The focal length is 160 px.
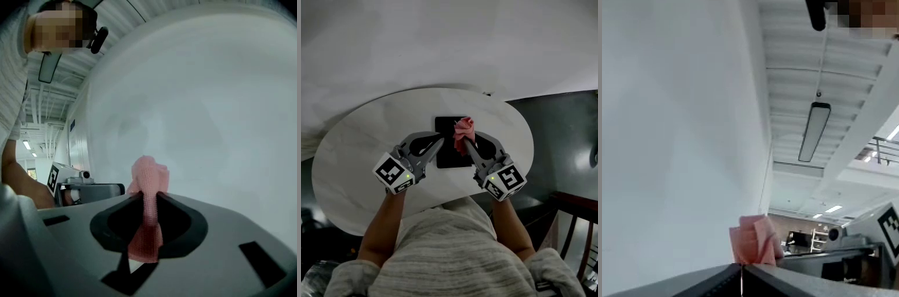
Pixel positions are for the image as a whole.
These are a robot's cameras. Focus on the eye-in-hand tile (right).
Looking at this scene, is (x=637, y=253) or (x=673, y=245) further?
(x=673, y=245)

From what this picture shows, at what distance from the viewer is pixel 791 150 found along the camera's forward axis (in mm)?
2738

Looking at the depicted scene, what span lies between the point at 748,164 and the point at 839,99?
3.868ft

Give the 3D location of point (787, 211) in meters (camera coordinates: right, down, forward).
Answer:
(1.715, 2.824, 6.822)

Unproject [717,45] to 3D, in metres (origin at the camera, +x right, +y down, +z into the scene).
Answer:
(-0.109, -0.378, 0.552)

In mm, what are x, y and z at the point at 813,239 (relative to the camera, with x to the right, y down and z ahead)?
(2926, 3931, 6156)

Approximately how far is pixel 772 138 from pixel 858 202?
3.476 metres

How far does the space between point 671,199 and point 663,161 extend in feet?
0.364

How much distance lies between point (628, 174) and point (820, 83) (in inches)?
65.52

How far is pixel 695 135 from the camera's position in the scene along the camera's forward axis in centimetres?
48.7

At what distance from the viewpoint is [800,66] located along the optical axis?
1391mm

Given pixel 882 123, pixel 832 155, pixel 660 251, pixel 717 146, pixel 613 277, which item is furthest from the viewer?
pixel 832 155

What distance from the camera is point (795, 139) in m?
2.406

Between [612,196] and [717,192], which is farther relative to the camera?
[717,192]

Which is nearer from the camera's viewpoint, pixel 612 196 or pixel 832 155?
pixel 612 196

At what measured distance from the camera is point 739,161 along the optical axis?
99.4 cm

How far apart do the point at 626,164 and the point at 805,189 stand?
412.4 cm

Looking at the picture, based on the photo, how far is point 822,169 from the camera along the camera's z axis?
3.150 metres

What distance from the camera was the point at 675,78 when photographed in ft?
1.214

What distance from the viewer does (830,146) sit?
2.332m

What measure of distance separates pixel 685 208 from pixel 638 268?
223 mm

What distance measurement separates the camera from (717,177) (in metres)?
0.680

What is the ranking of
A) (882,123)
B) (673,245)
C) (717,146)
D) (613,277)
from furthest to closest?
(882,123), (717,146), (673,245), (613,277)
